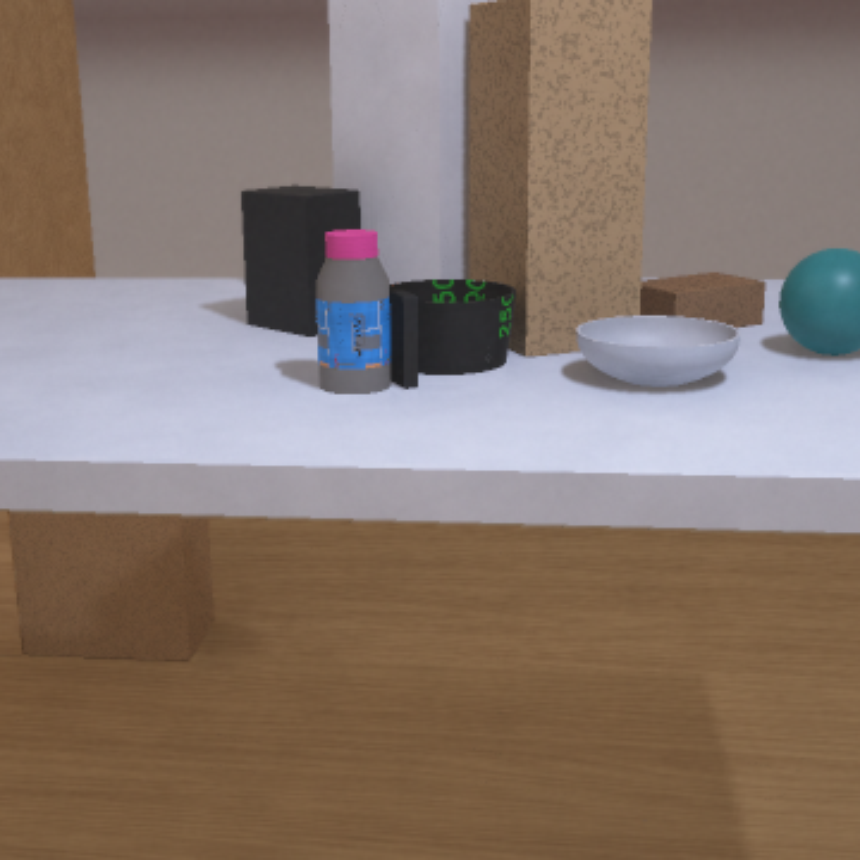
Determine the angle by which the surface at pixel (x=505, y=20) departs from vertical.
0 deg
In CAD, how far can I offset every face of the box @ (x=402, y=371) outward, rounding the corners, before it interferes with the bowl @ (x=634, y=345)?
4 inches
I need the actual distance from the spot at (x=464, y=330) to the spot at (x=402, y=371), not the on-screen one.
2 inches
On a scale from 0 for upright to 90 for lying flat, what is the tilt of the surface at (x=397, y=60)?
0 deg
